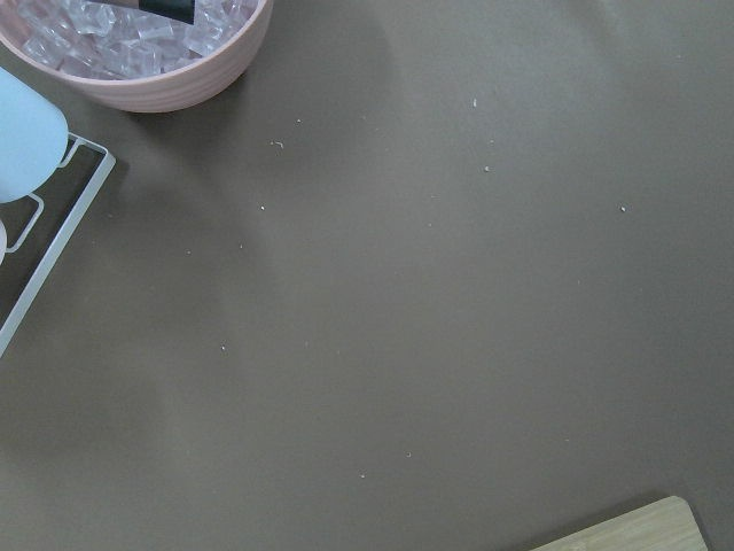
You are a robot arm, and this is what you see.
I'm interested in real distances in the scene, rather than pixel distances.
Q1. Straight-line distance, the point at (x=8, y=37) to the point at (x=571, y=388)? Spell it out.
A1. Eighteen inches

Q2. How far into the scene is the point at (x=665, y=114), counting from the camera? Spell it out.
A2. Eighteen inches

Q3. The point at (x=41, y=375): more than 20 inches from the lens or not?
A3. Nope

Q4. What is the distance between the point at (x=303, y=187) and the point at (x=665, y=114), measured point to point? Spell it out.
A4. Twelve inches

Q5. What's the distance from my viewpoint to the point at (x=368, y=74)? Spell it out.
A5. Eighteen inches

